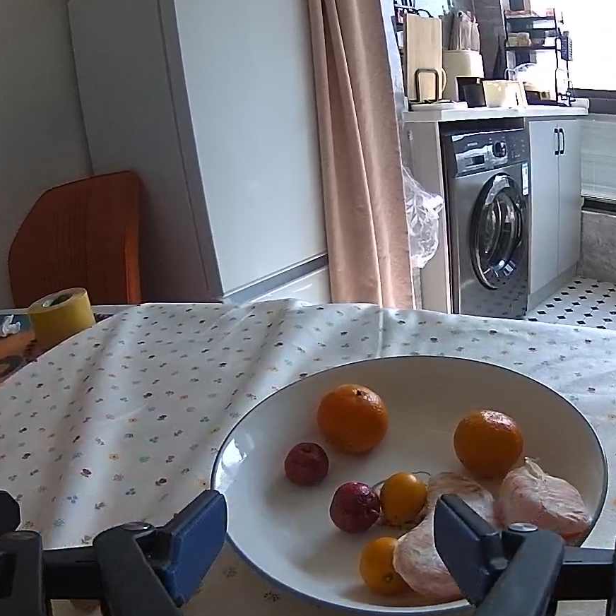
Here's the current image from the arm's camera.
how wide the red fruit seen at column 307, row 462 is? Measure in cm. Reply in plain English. The width of the red fruit seen at column 307, row 462 is 2.6 cm.
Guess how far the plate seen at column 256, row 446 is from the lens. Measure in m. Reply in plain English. In this image, the depth of the plate seen at column 256, row 446 is roughly 0.312 m.
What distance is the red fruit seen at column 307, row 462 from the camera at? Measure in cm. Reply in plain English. Relative to the camera, the red fruit seen at column 307, row 462 sits at a depth of 30.1 cm.
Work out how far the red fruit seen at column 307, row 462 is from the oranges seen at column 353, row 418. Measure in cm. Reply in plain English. Measured in 3D, the distance from the red fruit seen at column 307, row 462 to the oranges seen at column 353, row 418 is 3.9 cm.
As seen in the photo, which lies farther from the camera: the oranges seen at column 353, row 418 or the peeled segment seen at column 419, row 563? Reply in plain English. In this photo, of the oranges seen at column 353, row 418 and the peeled segment seen at column 419, row 563, the more distant one is the oranges.
